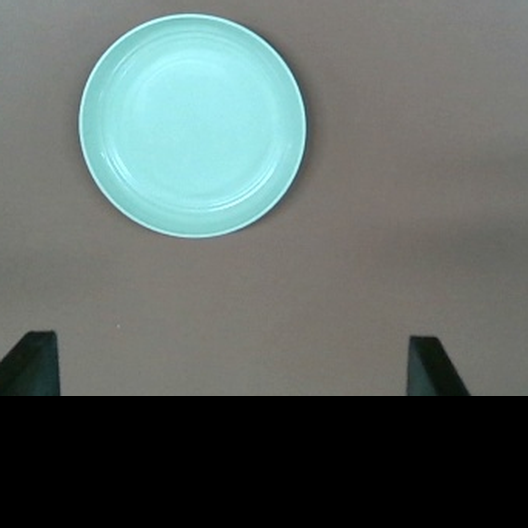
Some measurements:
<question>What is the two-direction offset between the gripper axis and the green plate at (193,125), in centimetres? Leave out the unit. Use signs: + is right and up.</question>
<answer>-6.2, +2.1</answer>
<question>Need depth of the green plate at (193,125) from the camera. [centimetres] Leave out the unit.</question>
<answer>54.1</answer>
